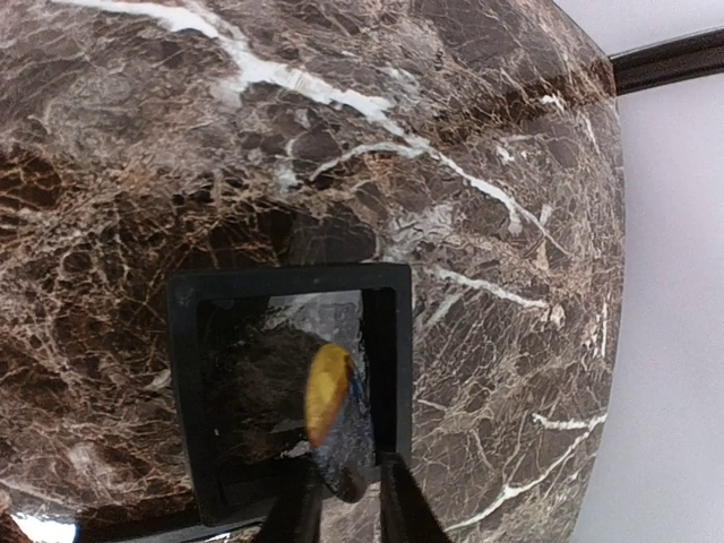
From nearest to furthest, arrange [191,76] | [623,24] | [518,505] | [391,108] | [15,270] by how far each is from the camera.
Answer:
[15,270] → [191,76] → [391,108] → [518,505] → [623,24]

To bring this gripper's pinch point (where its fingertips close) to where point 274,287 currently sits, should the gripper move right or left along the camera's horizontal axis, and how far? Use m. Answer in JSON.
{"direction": "left", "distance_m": 0.020}

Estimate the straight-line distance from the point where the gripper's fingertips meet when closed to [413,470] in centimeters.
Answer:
6.2

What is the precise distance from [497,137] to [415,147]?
0.170 ft

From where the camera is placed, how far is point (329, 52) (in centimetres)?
12.0

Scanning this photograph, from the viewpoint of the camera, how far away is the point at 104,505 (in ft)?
0.282

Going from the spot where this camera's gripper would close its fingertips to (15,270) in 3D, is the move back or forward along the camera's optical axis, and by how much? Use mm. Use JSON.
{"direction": "back", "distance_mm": 18}

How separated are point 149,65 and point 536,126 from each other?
0.182m

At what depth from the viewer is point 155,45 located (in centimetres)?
9.2

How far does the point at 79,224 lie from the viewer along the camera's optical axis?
0.085 meters

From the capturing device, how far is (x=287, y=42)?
0.113m

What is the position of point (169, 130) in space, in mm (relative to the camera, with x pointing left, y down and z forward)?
(52, -40, 96)

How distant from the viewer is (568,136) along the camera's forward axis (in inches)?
7.81

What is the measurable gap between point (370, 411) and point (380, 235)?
0.058 meters

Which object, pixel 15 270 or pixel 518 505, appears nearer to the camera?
pixel 15 270

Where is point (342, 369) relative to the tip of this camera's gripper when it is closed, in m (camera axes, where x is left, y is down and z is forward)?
(0.003, -0.026, 0.006)

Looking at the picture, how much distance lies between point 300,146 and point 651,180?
1.131 feet

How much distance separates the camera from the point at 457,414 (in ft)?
0.504

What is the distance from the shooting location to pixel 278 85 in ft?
0.368

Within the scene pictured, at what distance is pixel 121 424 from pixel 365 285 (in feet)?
0.267

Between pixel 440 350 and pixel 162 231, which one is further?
pixel 440 350

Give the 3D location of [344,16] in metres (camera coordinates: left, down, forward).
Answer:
(0.003, -0.095, 0.123)

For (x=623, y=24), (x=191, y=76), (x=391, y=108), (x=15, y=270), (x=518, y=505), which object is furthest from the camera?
(x=623, y=24)

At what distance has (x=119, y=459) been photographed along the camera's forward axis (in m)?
0.090

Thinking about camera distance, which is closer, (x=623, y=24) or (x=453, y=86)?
(x=453, y=86)

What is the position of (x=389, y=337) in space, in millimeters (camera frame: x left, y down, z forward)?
(-11, 20, 115)

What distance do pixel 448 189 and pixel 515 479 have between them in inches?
6.29
